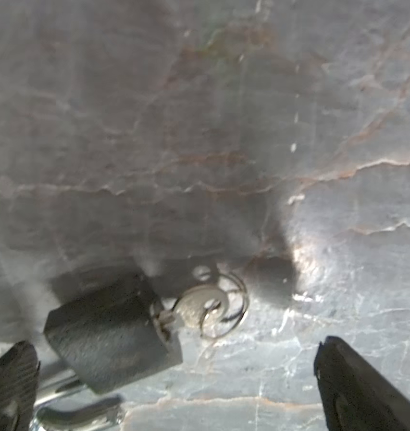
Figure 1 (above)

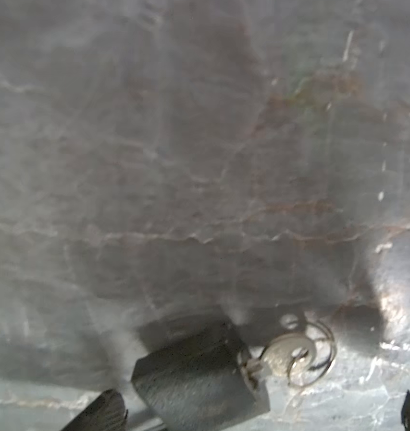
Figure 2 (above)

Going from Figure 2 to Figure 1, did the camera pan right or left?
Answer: right
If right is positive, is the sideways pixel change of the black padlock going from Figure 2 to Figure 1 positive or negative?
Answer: negative
